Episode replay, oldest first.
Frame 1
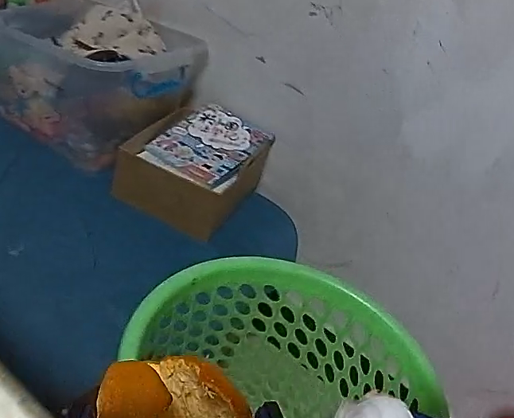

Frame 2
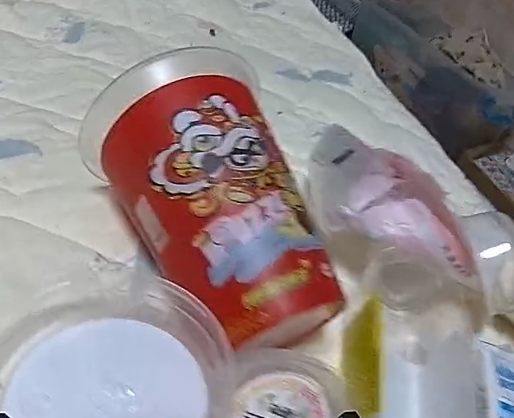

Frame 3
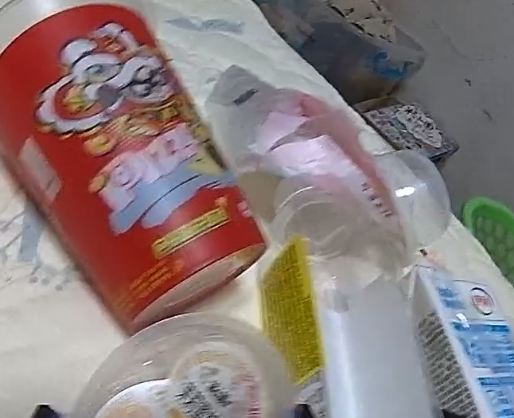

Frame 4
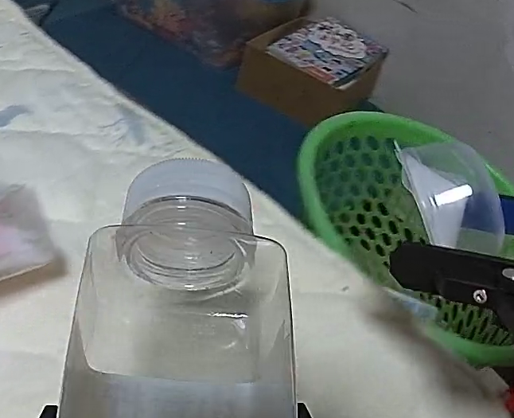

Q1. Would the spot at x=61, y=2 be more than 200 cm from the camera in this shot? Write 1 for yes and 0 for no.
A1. 0

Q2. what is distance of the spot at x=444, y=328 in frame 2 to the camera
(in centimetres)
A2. 25.7

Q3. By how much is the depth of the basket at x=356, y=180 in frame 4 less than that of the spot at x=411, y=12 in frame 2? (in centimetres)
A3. 69.8

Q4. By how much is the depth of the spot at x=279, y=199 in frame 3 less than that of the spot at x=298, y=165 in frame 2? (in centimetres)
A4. 10.0

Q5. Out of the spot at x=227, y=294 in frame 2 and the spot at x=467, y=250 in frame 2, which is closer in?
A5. spot at x=227, y=294 in frame 2

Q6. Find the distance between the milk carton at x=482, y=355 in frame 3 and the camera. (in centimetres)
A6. 18.7

